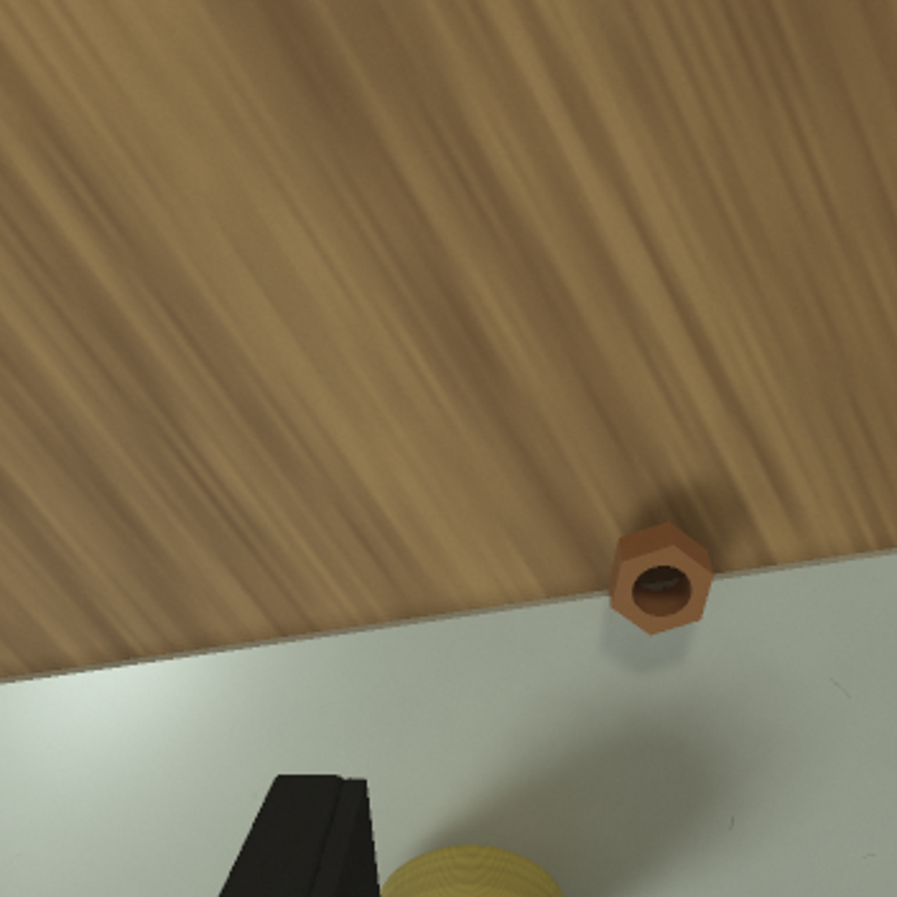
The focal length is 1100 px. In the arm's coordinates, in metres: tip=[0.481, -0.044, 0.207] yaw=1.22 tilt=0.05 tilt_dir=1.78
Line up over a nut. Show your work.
Nut: at (663, 600)
Going straight down, the gripper lands at: (621, 397)
Gap right in the image ≈ 0.009 m
Gap up in the image ≈ -0.043 m
Image right, in the arm's axes = (cos(yaw), sin(yaw)) = (cos(1.22), sin(1.22)) = (0.344, 0.939)
Image up, in the arm's axes = (-sin(yaw), cos(yaw)) = (-0.939, 0.344)
Move = gap right × image right + gap up × image up = 0.009 × (0.344, 0.939) + (-0.043) × (-0.939, 0.344) = (0.043, -0.006) m
New position = tip + move = (0.481, -0.044) + (0.043, -0.006) = (0.524, -0.050) m
Distance to move = √(0.043² + (-0.006)²) = 0.043 m
Lined up before moving (within 0.02 m)? 0.043 ≥ 0.02, so no
